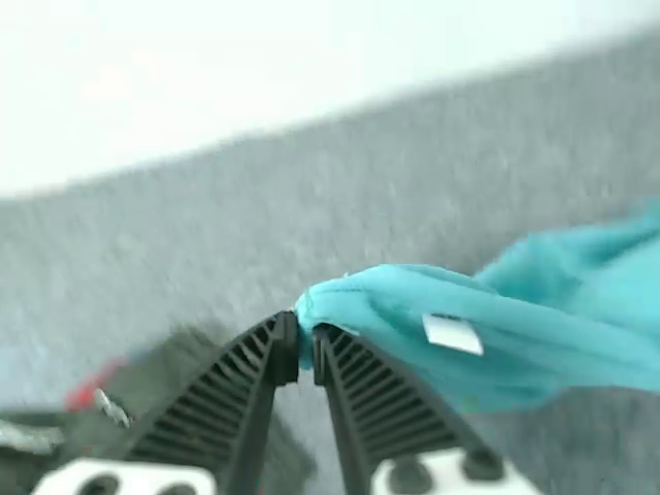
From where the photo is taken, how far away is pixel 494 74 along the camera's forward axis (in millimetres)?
386

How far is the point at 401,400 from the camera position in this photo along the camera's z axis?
0.309 feet

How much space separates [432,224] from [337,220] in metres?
0.071

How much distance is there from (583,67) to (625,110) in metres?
0.049

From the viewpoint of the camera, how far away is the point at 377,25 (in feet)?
1.290

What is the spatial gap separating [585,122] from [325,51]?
21.3cm

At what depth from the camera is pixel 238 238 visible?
1.210 ft

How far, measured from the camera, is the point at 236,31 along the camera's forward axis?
385 mm

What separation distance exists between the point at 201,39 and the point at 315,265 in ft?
0.686

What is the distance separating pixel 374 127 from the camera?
0.384 meters

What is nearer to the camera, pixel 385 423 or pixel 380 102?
pixel 385 423

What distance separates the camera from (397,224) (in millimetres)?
353

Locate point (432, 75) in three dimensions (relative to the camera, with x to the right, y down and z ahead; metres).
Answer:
(0.093, -0.141, 0.395)

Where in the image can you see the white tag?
(453, 332)

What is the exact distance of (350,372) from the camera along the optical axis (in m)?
0.108

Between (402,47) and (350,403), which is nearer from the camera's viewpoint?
(350,403)

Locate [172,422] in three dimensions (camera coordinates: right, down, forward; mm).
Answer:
(-28, 33, 88)
